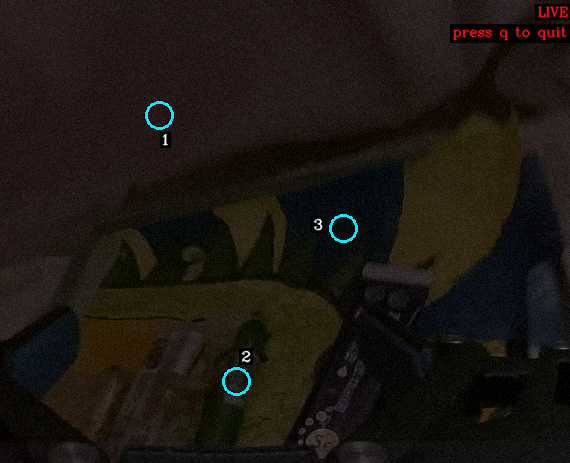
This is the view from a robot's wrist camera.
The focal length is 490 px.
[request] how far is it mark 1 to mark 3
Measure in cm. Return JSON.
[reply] {"value_cm": 24.2}
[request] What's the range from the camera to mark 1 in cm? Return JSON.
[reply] {"value_cm": 47.2}
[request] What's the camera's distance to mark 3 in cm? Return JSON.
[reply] {"value_cm": 33.9}
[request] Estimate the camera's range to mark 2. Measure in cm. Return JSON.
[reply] {"value_cm": 27.1}
